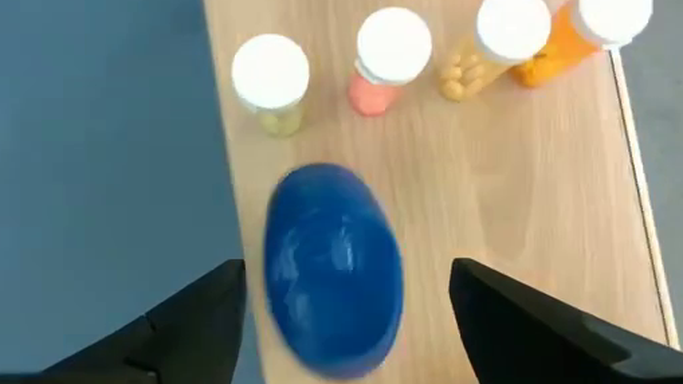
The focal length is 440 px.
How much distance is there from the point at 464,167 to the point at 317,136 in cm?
7.3

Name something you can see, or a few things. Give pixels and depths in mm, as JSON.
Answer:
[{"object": "wooden shelf", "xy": [536, 239], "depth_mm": 217}]

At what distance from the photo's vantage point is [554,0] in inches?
8.97

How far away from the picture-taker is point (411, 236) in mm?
212

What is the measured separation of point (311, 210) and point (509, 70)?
15.0cm

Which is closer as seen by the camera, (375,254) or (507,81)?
(375,254)

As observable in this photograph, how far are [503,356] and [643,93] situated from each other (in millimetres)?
1346

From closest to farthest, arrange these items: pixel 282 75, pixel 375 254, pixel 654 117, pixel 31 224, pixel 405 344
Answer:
1. pixel 375 254
2. pixel 282 75
3. pixel 405 344
4. pixel 31 224
5. pixel 654 117

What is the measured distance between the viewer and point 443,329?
0.688ft

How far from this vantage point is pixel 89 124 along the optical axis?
346 mm

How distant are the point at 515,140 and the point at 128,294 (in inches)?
11.86

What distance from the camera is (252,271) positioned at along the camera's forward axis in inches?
8.11

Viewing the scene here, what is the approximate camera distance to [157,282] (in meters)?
0.341

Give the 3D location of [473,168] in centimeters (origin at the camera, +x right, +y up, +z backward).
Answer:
(6.4, 1.1, -21.7)

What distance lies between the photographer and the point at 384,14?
0.155 meters

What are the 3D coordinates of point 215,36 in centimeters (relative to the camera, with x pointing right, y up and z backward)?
(-6.2, 7.6, -21.4)

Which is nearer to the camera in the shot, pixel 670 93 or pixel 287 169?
pixel 287 169

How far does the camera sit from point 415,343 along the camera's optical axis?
0.683ft
